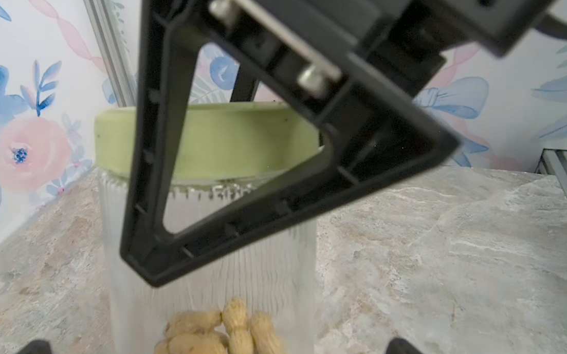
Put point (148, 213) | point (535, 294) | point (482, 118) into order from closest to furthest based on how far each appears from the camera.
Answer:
point (148, 213) → point (535, 294) → point (482, 118)

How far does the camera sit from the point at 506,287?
38.8 centimetres

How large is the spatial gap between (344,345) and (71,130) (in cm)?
56.6

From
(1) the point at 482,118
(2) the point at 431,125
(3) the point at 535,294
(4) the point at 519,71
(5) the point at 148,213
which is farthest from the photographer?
(1) the point at 482,118

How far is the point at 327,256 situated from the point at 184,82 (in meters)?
0.370

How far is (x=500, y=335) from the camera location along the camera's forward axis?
351 millimetres

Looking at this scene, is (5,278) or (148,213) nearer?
(148,213)

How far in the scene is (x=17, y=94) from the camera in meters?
0.485

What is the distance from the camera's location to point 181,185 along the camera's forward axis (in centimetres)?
9.4

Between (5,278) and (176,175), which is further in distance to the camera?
(5,278)

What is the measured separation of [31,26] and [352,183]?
0.648 meters

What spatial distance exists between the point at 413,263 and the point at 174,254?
36.9 cm

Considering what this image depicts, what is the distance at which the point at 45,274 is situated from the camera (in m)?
0.409

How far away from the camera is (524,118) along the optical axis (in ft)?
1.773

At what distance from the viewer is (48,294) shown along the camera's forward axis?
386mm

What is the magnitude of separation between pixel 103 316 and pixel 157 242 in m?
0.347

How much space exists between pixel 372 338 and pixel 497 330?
0.108 m

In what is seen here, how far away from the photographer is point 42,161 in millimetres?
541

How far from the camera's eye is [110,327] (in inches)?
13.93

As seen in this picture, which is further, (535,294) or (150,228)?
(535,294)

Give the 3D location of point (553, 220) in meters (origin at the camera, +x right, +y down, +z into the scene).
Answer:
(0.295, 0.043, 0.456)

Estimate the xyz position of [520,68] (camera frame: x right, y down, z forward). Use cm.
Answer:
(30.0, -13.5, 50.8)

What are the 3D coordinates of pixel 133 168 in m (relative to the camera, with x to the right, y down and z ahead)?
(-0.038, -0.002, 0.082)
